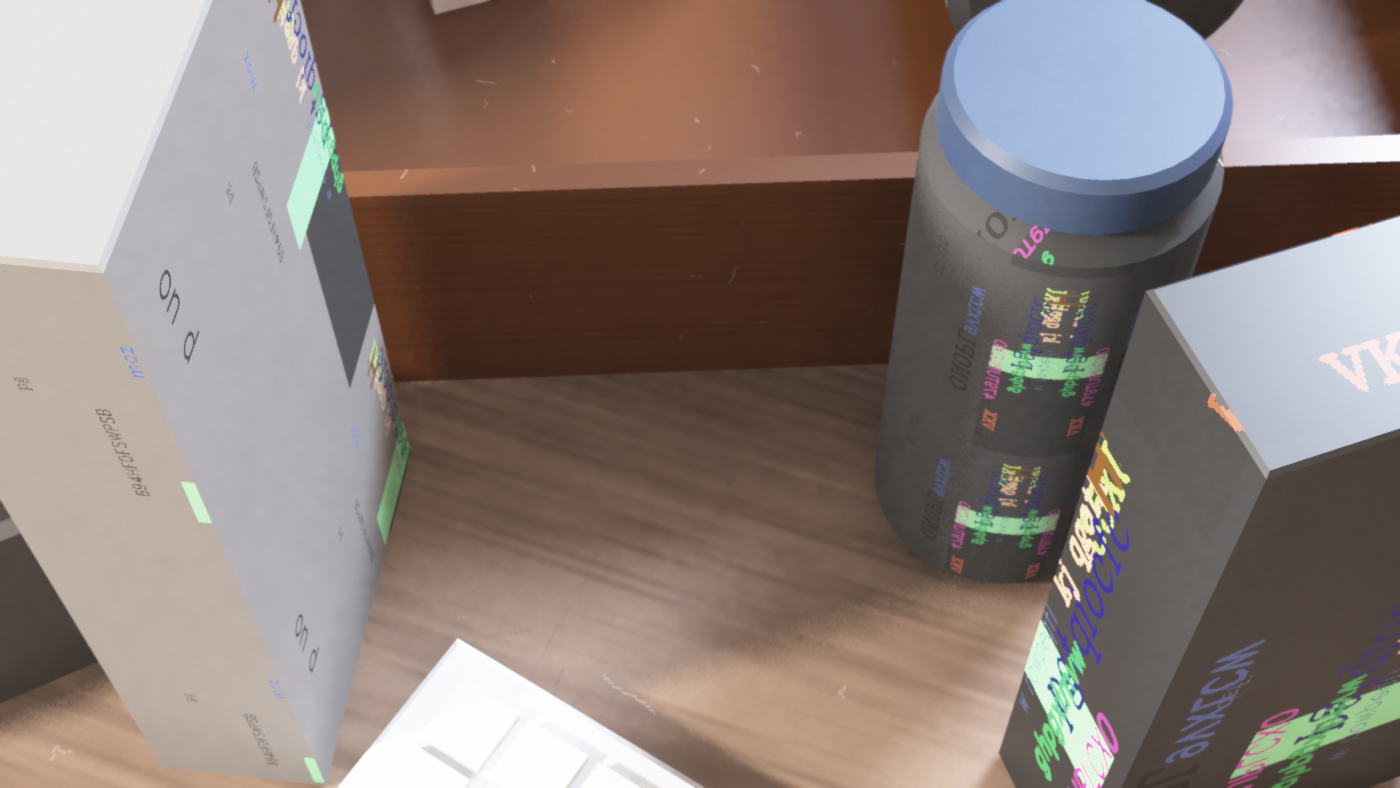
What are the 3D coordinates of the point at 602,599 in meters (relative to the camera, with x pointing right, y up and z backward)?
(-0.024, -0.051, -0.447)

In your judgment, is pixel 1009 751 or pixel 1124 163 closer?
pixel 1124 163

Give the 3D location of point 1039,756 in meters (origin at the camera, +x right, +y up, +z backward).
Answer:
(0.074, -0.079, -0.394)

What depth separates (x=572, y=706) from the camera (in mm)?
431

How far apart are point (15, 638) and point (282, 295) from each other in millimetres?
126

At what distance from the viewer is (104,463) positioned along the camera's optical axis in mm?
310

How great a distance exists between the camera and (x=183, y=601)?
0.349 m

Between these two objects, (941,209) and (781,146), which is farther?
(781,146)

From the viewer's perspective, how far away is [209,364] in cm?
31.3

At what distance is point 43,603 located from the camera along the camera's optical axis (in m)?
0.410

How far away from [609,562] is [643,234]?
0.272 feet

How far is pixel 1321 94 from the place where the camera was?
542 mm

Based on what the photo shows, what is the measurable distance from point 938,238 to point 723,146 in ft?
0.591

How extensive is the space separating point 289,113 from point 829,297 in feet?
0.545

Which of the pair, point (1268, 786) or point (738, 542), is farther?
point (738, 542)

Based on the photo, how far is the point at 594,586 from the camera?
0.449 m

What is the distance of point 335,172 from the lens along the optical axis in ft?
1.240
